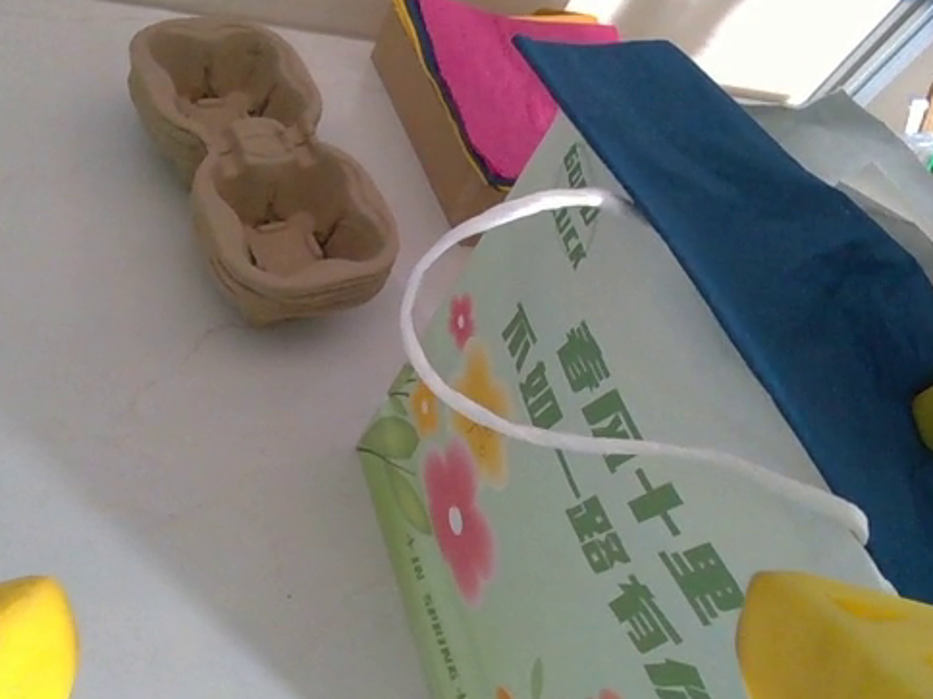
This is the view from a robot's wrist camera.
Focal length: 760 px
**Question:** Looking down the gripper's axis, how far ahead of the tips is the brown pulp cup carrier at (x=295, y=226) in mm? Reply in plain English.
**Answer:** Around 374 mm to go.

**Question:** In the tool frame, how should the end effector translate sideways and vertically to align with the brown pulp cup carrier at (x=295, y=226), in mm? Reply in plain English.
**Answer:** The gripper should go 63 mm to the left and 70 mm down.

